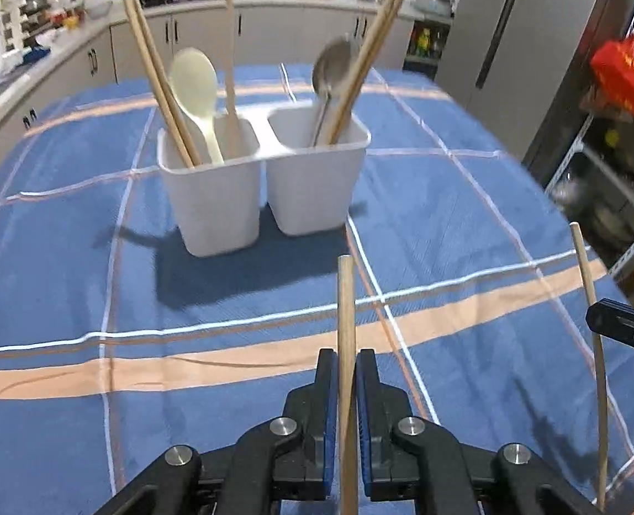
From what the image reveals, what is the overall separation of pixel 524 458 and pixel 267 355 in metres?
0.188

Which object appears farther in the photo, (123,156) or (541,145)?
(541,145)

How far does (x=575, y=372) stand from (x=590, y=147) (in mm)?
1595

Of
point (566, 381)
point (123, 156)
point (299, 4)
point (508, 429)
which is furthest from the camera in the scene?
point (299, 4)

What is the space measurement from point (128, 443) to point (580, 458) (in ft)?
1.097

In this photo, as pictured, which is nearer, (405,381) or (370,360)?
(370,360)

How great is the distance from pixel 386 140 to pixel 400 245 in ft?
0.629

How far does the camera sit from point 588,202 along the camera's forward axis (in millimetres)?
1325

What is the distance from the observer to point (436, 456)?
6.2 cm

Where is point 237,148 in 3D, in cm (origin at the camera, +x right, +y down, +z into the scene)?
(-6.3, -8.6, 25.3)

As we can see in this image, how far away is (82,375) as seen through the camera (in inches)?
7.56

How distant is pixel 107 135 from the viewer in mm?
389

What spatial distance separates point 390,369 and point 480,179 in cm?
29.8

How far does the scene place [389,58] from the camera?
6.774 ft

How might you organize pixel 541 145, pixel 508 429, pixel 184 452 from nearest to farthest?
pixel 184 452, pixel 508 429, pixel 541 145

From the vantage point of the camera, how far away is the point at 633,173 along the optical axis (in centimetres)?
101.8

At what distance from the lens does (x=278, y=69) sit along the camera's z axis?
0.572 meters

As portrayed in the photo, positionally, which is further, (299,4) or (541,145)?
(299,4)

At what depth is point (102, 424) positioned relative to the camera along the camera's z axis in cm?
17.3

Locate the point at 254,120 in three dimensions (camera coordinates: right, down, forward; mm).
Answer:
(-50, -106, 247)

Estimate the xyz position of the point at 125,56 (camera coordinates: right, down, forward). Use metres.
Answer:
(-1.206, -1.237, 1.580)

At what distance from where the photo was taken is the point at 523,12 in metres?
1.056

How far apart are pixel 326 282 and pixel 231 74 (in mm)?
185
